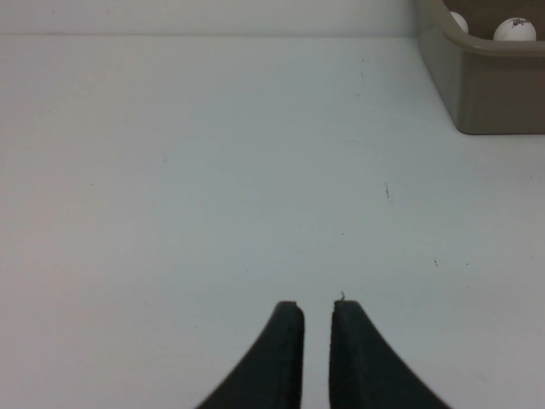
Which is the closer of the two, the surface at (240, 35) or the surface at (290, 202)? Should be the surface at (290, 202).
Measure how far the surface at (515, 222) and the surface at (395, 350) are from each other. Close to 5.4 inches.
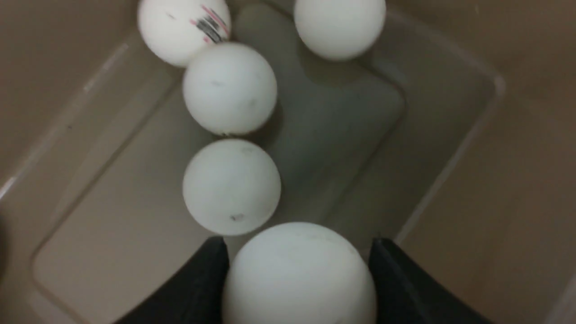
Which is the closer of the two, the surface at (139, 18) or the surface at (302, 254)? Should be the surface at (302, 254).
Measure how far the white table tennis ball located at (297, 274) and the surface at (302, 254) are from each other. Close to 0.2 inches.
